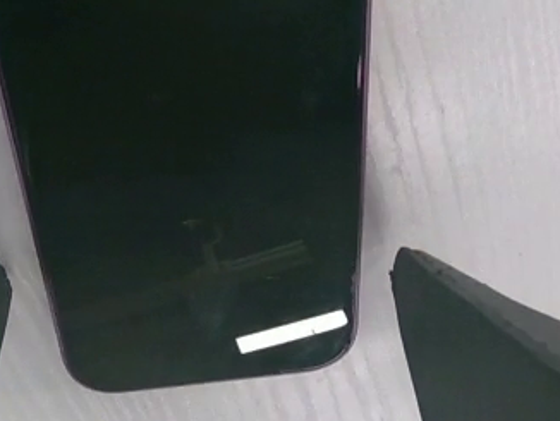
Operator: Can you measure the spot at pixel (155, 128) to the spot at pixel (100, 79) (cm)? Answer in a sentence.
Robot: distance from the spot at pixel (155, 128) to the spot at pixel (100, 79) is roughly 1.5 centimetres
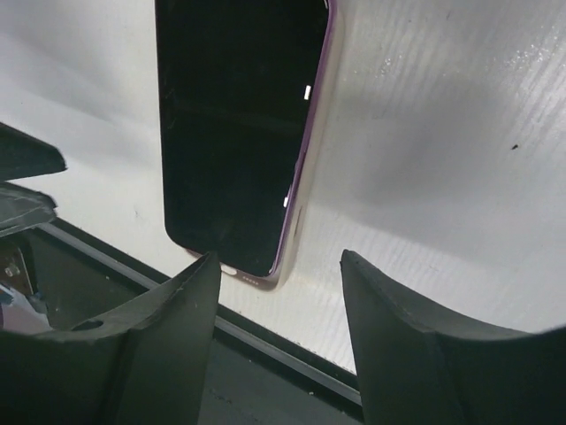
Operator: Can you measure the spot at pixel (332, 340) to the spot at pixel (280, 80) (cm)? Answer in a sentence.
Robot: distance from the spot at pixel (332, 340) to the spot at pixel (280, 80) is roughly 15.1 centimetres
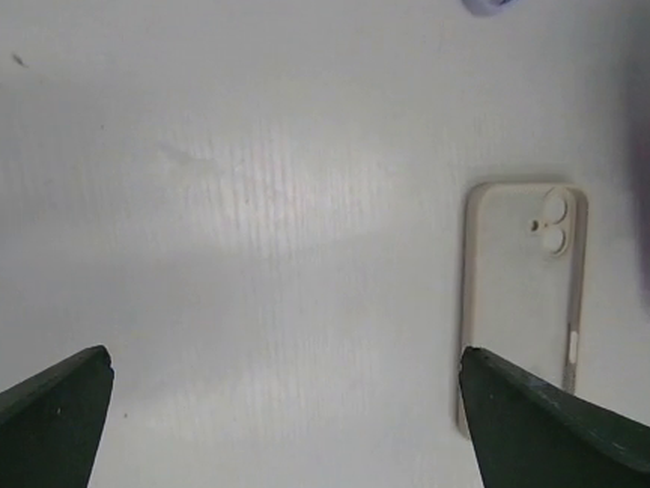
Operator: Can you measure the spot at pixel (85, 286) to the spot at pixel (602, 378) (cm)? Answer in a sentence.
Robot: distance from the spot at pixel (85, 286) to the spot at pixel (602, 378) is roughly 31.4 centimetres
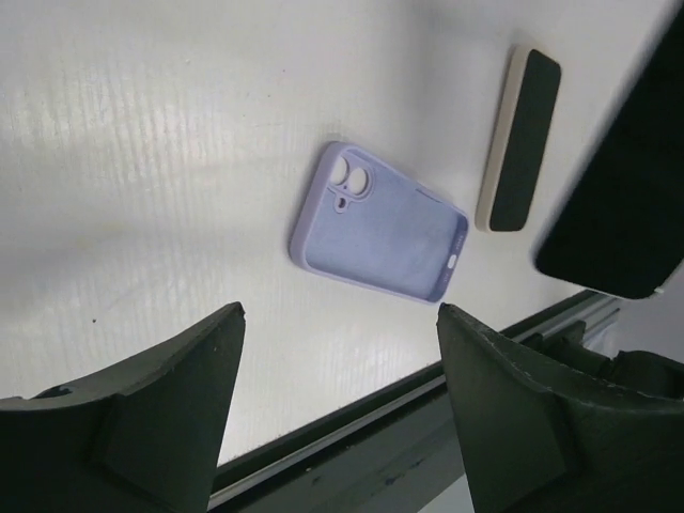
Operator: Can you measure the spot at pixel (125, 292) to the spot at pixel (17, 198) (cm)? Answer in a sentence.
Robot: distance from the spot at pixel (125, 292) to the spot at pixel (17, 198) is roughly 5.3 centimetres
